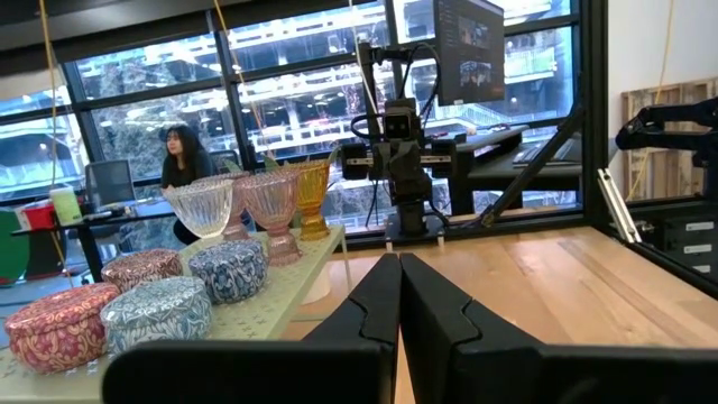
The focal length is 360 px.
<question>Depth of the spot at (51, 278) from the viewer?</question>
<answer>Roughly 346 centimeters.</answer>
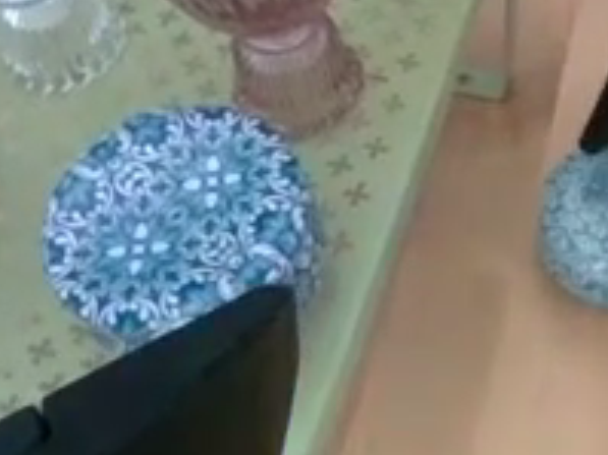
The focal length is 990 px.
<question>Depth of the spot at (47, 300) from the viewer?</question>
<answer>Roughly 28 centimeters.</answer>
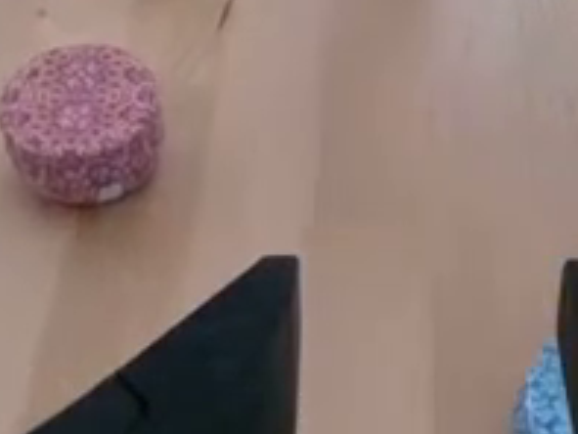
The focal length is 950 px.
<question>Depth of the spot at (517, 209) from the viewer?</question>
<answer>Roughly 39 centimeters.</answer>
